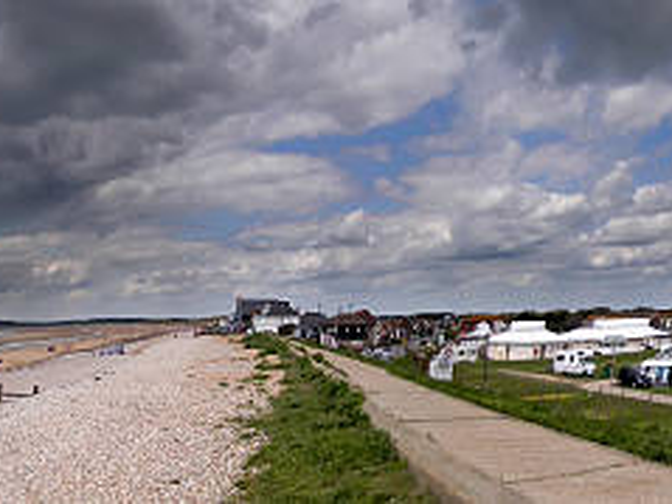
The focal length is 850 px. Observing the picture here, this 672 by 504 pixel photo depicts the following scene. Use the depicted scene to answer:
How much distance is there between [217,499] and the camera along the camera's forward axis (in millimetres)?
14537

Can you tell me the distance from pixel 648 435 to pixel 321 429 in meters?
6.46

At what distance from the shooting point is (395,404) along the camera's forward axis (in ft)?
84.1

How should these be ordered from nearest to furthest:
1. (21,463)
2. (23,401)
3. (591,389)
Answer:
1. (21,463)
2. (23,401)
3. (591,389)

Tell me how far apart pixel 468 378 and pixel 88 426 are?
91.1ft

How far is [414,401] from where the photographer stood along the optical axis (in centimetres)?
2667

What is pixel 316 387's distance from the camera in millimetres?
30374

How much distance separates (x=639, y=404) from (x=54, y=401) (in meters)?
21.2

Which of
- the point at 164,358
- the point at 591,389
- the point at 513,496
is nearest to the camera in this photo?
the point at 513,496

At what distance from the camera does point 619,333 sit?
71582mm

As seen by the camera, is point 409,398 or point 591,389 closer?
point 409,398

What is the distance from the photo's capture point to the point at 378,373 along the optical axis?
143 ft

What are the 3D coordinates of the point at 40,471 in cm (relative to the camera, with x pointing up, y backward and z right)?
(-487, -1790, -649)

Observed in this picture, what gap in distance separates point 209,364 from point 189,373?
785 centimetres

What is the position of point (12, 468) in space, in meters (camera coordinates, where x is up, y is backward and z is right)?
(-4.99, -18.44, -7.36)

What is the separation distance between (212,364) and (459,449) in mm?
38559

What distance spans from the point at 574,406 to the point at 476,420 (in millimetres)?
10557

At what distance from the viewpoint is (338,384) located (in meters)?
29.5

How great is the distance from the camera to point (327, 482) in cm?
1394

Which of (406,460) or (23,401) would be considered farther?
(23,401)

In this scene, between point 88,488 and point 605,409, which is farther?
point 605,409

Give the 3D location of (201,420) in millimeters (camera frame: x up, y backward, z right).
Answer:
(-4930, -24467, -3952)

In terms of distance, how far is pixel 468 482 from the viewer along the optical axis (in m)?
12.9
